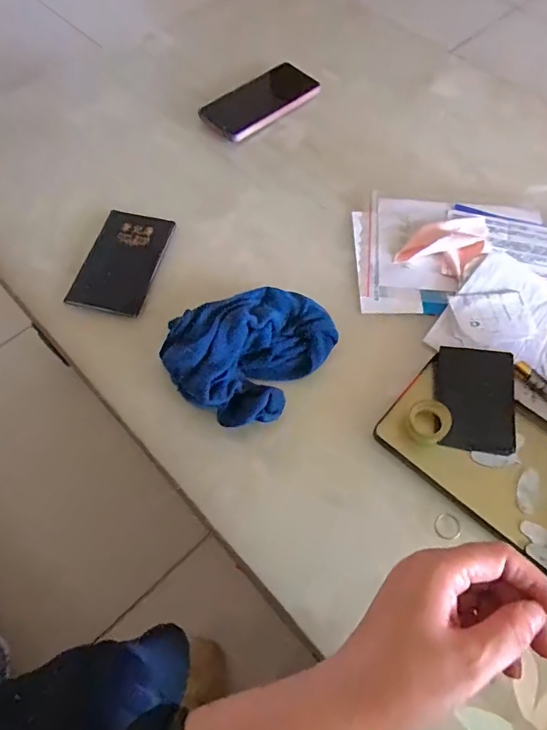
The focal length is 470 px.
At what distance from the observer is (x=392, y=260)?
516 millimetres

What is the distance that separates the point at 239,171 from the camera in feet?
1.87

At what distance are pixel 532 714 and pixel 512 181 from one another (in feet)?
1.76

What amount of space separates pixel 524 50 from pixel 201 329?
6.910 feet

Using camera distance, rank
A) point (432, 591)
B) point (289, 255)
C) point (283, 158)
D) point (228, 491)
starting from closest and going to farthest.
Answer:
point (432, 591)
point (228, 491)
point (289, 255)
point (283, 158)

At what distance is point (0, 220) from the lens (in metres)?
0.56

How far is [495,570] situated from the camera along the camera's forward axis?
25.3 centimetres

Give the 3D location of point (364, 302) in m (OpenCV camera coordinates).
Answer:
(0.094, -0.065, 0.491)

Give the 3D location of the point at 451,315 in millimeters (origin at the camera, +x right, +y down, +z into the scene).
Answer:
(180, -50, 476)

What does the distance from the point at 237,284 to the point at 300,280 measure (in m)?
0.07

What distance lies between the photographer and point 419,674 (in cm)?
21.9

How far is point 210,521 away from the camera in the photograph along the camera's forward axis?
391 mm

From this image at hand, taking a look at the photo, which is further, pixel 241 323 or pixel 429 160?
pixel 429 160

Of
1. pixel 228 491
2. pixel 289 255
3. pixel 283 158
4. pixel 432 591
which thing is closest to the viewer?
pixel 432 591

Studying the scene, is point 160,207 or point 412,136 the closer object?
point 160,207

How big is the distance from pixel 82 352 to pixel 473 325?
388mm

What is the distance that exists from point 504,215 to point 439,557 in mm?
445

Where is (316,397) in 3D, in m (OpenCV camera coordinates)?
(0.041, 0.031, 0.452)

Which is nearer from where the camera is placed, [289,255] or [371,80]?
[289,255]

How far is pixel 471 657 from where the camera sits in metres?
0.22

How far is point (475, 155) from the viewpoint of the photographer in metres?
0.59

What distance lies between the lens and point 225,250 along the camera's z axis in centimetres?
51.5

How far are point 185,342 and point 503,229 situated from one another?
0.38 m
